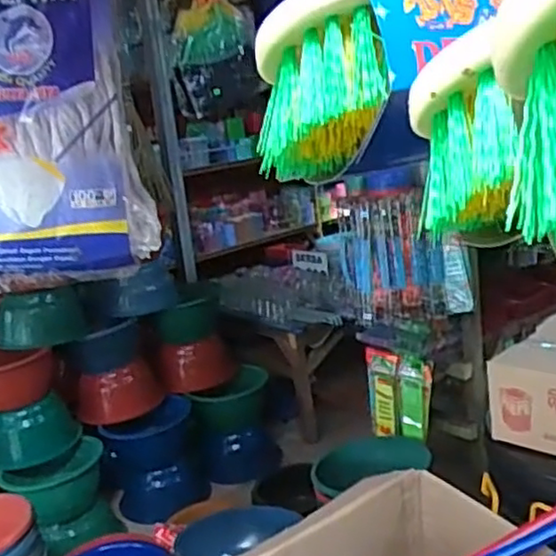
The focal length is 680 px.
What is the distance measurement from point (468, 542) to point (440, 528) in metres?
0.057

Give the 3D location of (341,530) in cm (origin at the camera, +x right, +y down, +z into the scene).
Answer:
(10.4, 41.5, 112.3)

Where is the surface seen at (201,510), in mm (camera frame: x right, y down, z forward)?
(-257, 778, 2260)

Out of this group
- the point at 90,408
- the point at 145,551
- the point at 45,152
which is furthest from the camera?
the point at 90,408

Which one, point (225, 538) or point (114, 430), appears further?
point (114, 430)

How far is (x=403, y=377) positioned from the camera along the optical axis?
2242mm

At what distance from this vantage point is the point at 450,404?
2333mm

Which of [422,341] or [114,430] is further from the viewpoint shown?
[114,430]

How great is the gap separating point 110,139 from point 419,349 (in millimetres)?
1701

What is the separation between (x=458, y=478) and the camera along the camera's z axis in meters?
2.397

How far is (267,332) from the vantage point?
2.968 metres

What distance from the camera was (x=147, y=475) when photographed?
8.320 ft

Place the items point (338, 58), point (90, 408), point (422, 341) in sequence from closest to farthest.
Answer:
1. point (338, 58)
2. point (422, 341)
3. point (90, 408)

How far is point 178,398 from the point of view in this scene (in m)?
2.579

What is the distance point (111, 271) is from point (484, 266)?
1.798 meters

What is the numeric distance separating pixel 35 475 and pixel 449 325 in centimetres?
149.3

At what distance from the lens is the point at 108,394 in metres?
2.566

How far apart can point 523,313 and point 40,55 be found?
211.6 centimetres

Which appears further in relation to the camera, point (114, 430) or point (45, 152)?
point (114, 430)

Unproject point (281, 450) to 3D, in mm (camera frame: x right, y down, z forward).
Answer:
(12, 735, 2894)

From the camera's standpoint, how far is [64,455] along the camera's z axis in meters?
2.364

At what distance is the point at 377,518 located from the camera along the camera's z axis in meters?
1.177

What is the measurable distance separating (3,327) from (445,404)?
152.8cm
